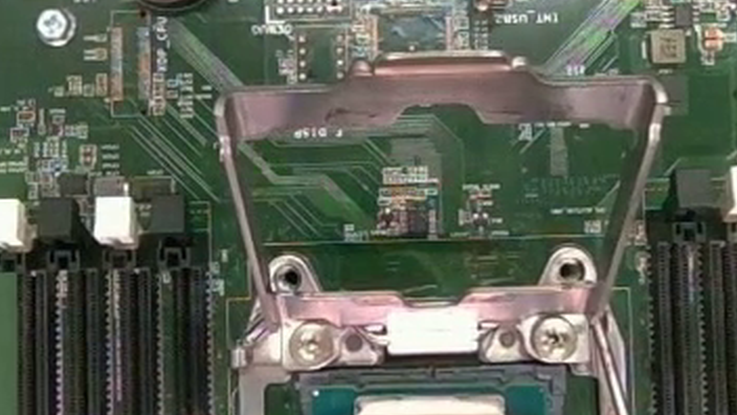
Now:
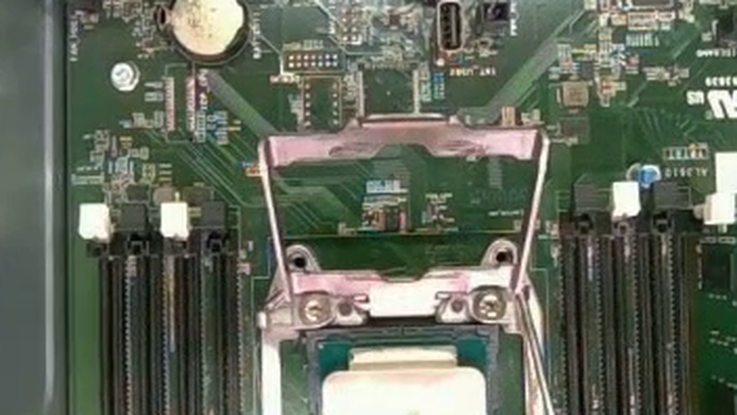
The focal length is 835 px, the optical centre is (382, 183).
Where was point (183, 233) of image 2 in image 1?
[126, 239]
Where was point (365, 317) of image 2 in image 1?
[381, 354]
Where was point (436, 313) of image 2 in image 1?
[479, 349]
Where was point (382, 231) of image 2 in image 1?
[403, 236]
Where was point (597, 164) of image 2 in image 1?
[697, 144]
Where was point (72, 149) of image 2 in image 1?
out of view
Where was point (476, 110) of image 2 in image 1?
[532, 69]
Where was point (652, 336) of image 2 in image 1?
out of view
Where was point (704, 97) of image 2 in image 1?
out of view
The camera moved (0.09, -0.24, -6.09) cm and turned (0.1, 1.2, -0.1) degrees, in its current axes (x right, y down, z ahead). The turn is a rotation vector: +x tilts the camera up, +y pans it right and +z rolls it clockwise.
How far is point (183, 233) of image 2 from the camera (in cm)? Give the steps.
In image 1: (126, 239)
Lens distortion: small
With the camera's turn undone = (126, 239) rotated by (-0.1, -1.2, 0.1) degrees = (107, 240)
Disparity in x = 107 - 183 = -76 px
Pixels from centre = 107 - 382 = -275 px
Depth = (focal length * move right - pixels from centre * move ahead) / disparity = (835 * 0.09 - (-275) * (-6.09)) / (-76) = (75.15 - 1674.75) / (-76) = -1599.6 / (-76) = 21.0 cm
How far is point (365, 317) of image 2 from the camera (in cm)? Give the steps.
In image 1: (381, 354)
Lens distortion: small
With the camera's turn undone = (381, 354) rotated by (-0.1, -1.2, 0.1) degrees = (363, 356)
Disparity in y = 356 - 317 = 39 px
Pixels from centre = 356 - 183 = 173 px
Depth = (focal length * move down - pixels from centre * move ahead) / disparity = (835 * (-0.24) - 173 * (-6.09)) / 39 = (-200.4 - (-1053.57)) / 39 = 853.17 / 39 = 21.9 cm
